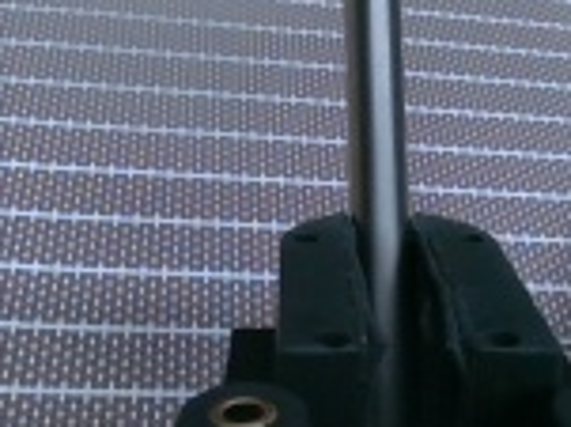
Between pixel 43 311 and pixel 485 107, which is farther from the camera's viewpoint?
pixel 485 107

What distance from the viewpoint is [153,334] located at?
0.490 feet

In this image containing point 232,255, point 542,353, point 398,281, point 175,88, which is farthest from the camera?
point 175,88

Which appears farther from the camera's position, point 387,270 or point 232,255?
point 232,255

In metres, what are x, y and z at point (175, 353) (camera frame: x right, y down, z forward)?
(-0.020, 0.025, 0.147)

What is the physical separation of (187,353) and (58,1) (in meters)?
0.104

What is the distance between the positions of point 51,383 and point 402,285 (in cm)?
7.2

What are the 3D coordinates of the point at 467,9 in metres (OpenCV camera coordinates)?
(0.050, -0.056, 0.228)

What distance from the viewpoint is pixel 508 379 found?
0.077 metres

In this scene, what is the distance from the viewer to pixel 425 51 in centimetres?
21.3

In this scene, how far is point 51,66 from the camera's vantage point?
190mm

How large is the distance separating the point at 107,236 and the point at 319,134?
0.055 metres

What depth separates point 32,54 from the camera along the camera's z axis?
192 millimetres

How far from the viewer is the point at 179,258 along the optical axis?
16.1 cm

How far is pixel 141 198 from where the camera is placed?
16.9 cm

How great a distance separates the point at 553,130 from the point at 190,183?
0.091 m

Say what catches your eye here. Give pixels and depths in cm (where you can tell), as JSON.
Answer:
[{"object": "striped placemat", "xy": [122, 168], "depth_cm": 17.4}, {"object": "thin metal utensil handle", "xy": [368, 17]}]

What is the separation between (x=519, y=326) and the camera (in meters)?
0.080
